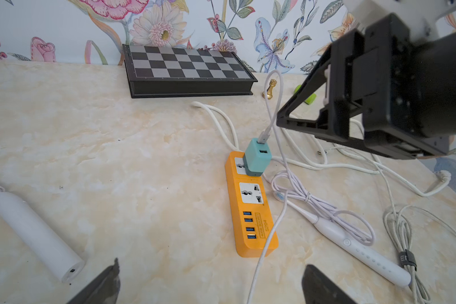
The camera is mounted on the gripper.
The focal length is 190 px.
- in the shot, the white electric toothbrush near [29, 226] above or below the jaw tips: above
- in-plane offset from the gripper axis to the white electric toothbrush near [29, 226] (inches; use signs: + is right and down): (-7.9, 2.4)
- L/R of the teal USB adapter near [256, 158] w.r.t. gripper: right
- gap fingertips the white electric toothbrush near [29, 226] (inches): 9.1
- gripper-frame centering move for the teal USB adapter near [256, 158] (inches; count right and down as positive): (2.6, 1.2)
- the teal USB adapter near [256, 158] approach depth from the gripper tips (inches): 7.8
